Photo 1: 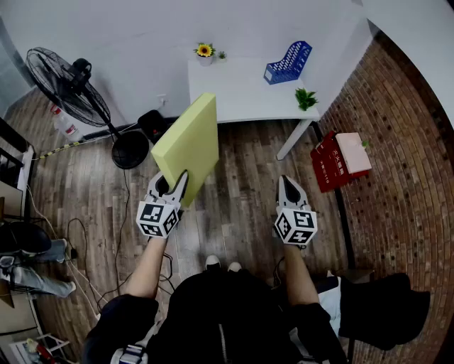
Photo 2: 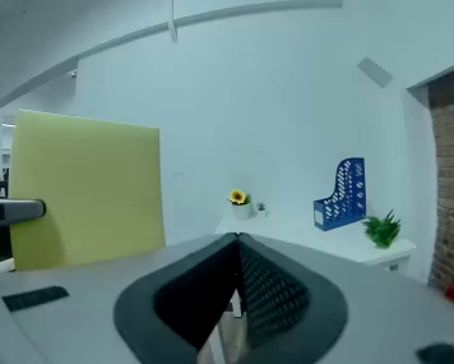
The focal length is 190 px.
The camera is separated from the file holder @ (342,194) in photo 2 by 83 centimeters.
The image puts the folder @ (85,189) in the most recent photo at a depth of 27 centimeters.
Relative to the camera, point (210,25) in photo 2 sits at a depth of 105 centimeters.
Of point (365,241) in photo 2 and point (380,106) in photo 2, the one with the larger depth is point (380,106) in photo 2.
